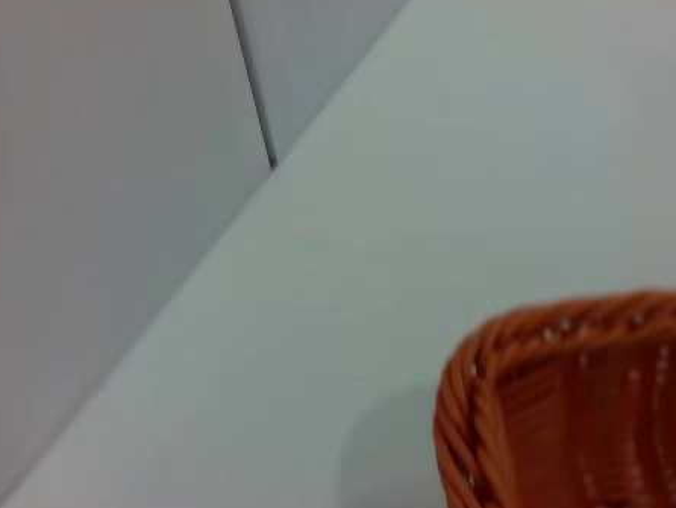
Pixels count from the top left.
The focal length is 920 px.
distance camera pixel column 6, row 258 Around 283 millimeters
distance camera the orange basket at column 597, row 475 Around 309 millimeters
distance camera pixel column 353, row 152 Around 428 millimeters
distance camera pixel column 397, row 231 Around 399 millimeters
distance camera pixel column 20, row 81 Around 258 millimeters
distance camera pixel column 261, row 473 Around 341 millimeters
